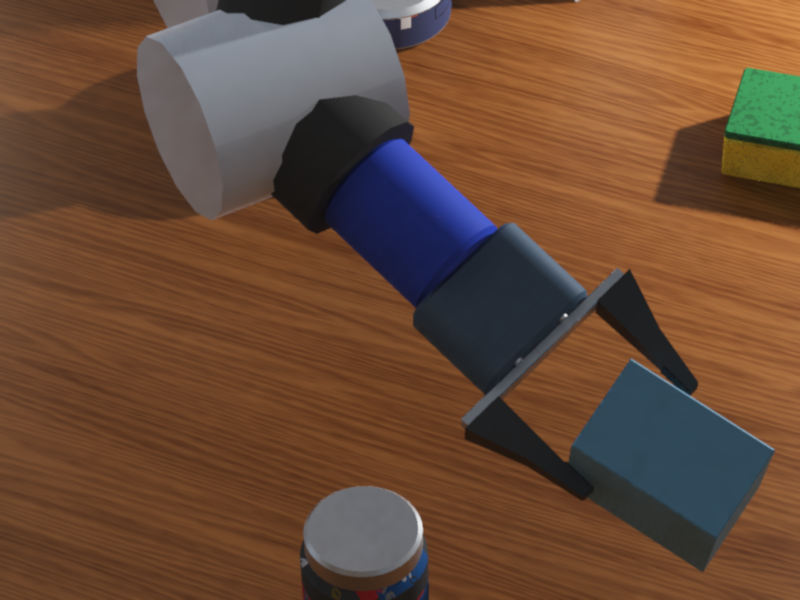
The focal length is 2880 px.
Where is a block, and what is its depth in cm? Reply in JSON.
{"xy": [668, 464], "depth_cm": 147.7}
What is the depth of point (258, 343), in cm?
173.7
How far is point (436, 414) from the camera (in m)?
1.693
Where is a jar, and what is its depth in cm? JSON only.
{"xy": [364, 548], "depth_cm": 145.3}
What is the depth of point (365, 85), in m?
1.550
